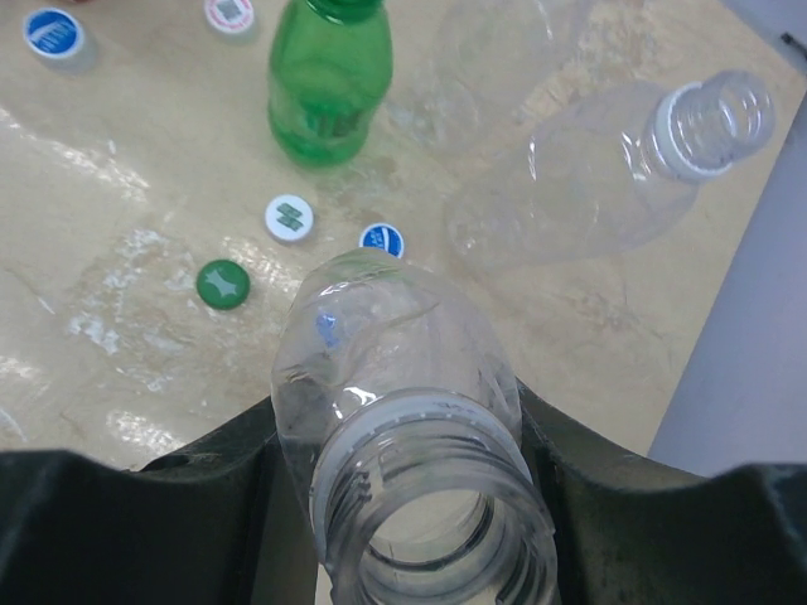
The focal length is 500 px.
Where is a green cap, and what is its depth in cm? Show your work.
Position in the image: (222, 280)
Edge pixels: (204, 266), (241, 303)
Span in pixels = √((241 - 204)² + (303 - 266)²) = 52 px
True span ≈ 3.0 cm
Depth = focal length × true span / span in pixels = 500 × 3.0 / 52 = 28.8 cm
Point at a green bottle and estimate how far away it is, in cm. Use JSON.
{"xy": [332, 47], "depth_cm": 19.8}
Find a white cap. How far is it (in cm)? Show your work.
Position in the image: (290, 214)
Edge pixels: (271, 201), (305, 234)
Span in pixels = √((305 - 271)² + (234 - 201)²) = 47 px
True span ≈ 2.9 cm
Depth = focal length × true span / span in pixels = 500 × 2.9 / 47 = 30.9 cm
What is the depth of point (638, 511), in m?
0.046
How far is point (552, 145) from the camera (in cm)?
21.3
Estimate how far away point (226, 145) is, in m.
0.306
